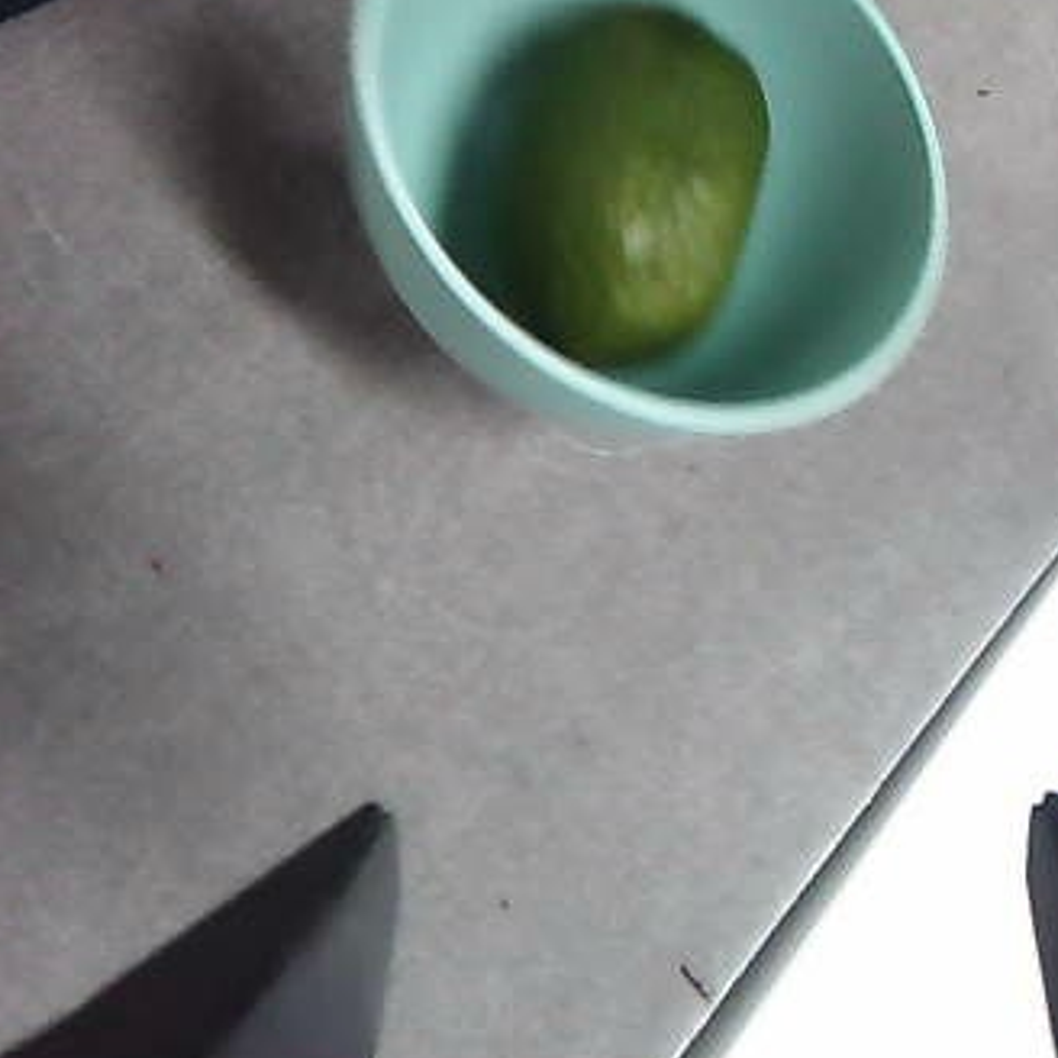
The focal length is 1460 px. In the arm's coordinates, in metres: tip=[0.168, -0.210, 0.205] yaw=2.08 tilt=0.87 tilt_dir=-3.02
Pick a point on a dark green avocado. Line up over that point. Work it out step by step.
Dark green avocado: at (640, 182)
Spot straight below the gripper: (319, 1024)
Error right in the image ≈ 0.033 m
Error up in the image ≈ 0.154 m
Image right, in the arm's axes = (cos(yaw), sin(yaw)) = (cos(2.08), sin(2.08)) = (-0.487, 0.873)
Image up, in the arm's axes = (-sin(yaw), cos(yaw)) = (-0.873, -0.487)
Move = error right · image right + error up · image up = 0.033 · (-0.487, 0.873) + 0.154 · (-0.873, -0.487) = (-0.151, -0.046) m
Goal = tip + move = (0.168, -0.210) + (-0.151, -0.046) = (0.017, -0.256) m
Length of the move = √((-0.151)² + (-0.046)²) = 0.158 m
Lined up before moving (within 0.02 m)? 0.158 ≥ 0.02, so no
